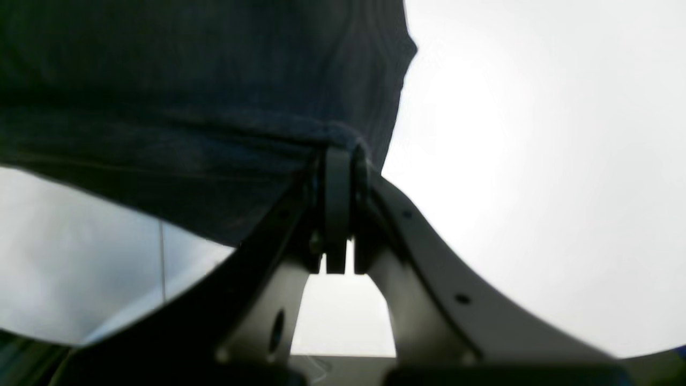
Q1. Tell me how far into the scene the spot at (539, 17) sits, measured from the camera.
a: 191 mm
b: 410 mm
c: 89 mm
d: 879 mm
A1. a: 191 mm

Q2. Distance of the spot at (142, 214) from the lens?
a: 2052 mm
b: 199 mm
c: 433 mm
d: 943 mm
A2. b: 199 mm

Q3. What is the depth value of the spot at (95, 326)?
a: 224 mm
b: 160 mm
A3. a: 224 mm

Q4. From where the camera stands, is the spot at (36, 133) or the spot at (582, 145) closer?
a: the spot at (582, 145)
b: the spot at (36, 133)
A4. b: the spot at (36, 133)

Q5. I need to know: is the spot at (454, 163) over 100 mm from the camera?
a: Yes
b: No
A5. a: Yes

